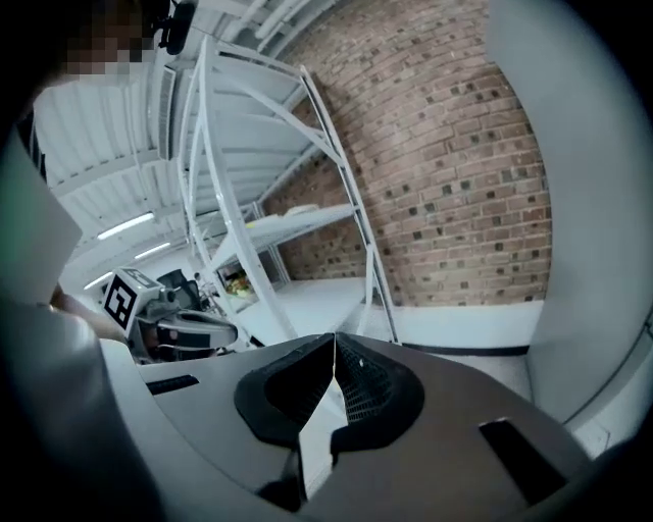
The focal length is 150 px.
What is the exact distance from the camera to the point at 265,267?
5.631 ft

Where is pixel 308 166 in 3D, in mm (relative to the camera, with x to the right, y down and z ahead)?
(-156, -601, 918)

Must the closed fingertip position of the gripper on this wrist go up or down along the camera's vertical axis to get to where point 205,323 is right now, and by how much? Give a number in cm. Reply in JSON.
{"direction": "down", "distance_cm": 3.2}

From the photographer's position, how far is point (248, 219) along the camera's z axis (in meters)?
1.57

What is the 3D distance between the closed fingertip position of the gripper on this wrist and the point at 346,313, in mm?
548

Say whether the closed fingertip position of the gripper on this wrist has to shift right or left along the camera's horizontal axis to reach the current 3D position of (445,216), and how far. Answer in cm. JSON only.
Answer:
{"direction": "right", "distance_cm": 51.2}

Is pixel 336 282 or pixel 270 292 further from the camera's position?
pixel 336 282

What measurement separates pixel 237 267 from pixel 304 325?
1975 mm

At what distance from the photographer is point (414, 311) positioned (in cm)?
84.0

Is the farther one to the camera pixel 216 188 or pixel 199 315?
pixel 216 188

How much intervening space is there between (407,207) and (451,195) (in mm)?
207

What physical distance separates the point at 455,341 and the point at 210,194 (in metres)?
1.71

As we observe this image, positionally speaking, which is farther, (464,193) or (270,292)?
(464,193)

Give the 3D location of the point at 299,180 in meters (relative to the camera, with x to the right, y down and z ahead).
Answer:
(-0.233, -0.547, 1.009)

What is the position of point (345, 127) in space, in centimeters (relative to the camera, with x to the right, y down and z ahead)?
(6.9, -70.1, 68.1)

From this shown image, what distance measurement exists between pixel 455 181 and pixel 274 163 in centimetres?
94.6

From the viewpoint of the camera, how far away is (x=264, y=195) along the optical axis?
1206 millimetres

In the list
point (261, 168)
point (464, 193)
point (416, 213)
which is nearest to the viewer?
point (464, 193)

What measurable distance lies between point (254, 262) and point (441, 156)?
0.80 m

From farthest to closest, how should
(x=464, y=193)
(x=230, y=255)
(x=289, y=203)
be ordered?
(x=289, y=203) → (x=464, y=193) → (x=230, y=255)

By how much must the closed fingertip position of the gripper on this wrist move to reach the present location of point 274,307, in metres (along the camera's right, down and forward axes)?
(-0.133, 0.068, 0.247)

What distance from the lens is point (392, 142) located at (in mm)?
591

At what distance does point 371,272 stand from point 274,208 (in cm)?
103.8

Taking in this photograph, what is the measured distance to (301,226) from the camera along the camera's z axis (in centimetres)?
47.0

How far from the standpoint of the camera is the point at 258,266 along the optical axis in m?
0.34

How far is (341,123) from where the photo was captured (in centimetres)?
68.2

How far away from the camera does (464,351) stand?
659 mm
